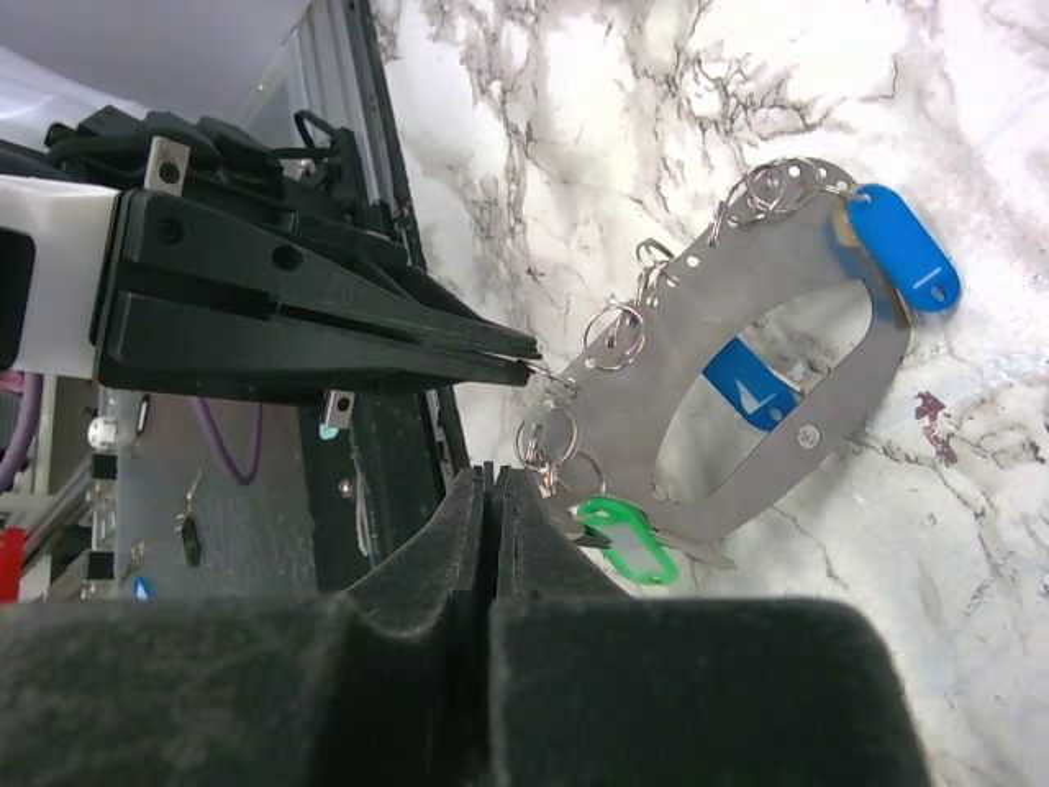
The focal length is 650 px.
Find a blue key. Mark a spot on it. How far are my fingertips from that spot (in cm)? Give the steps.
Where the fingertips would meet: pixel (504, 482), depth ≈ 14.9 cm
Blue key: pixel (890, 230), depth ≈ 20.8 cm
Ahead = object depth - fingertip depth = 20.8 - 14.9 = 5.9 cm
Right of the fingertips ≈ 12.4 cm
Down from the fingertips ≈ -7.4 cm
Distance = sqrt(ahead^2 + right^2 + down^2) = sqrt(5.9^2 + 12.4^2 + (-7.4)^2) = 15.6 cm
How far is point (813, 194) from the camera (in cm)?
21.4
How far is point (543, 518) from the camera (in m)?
0.107
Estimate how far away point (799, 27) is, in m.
0.267
